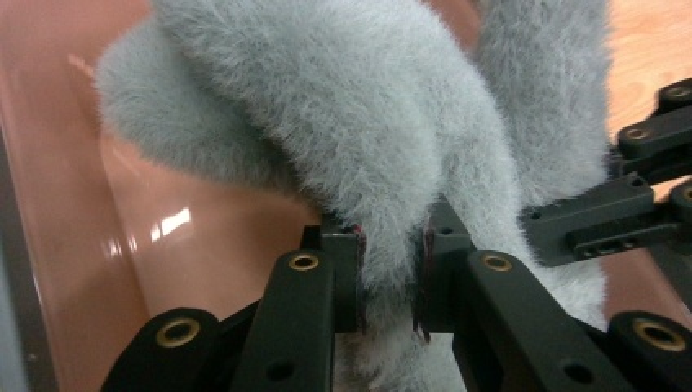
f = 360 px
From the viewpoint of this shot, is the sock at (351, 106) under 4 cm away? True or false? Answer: false
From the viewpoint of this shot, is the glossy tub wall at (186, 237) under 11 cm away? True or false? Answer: false
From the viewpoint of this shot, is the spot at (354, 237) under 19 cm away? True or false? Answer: true
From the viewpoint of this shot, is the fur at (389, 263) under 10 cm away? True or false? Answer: true
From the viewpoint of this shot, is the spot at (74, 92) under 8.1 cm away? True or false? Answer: false
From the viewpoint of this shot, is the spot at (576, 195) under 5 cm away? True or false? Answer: false
